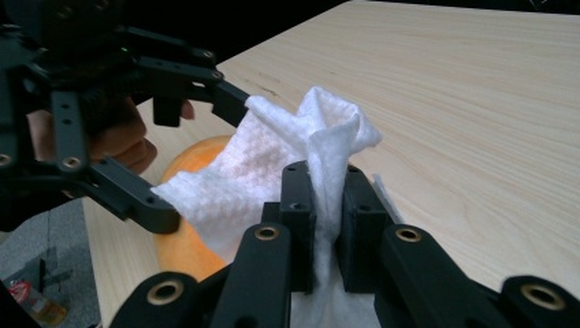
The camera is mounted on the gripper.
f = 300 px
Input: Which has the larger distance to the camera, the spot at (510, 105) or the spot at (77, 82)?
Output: Of the spot at (510, 105) and the spot at (77, 82), the more remote from the camera is the spot at (510, 105).
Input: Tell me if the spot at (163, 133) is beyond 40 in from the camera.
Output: no
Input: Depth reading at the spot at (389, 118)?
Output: The spot at (389, 118) lies at roughly 12.1 in from the camera.
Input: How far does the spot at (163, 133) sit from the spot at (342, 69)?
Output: Between the spot at (342, 69) and the spot at (163, 133), the distance is 10.3 in.
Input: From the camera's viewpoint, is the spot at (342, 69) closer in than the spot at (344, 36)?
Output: yes
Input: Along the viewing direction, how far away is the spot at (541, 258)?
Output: The camera is separated from the spot at (541, 258) by 6.9 in.
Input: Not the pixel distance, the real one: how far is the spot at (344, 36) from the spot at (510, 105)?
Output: The straight-line distance between the spot at (344, 36) and the spot at (510, 105) is 11.8 in.
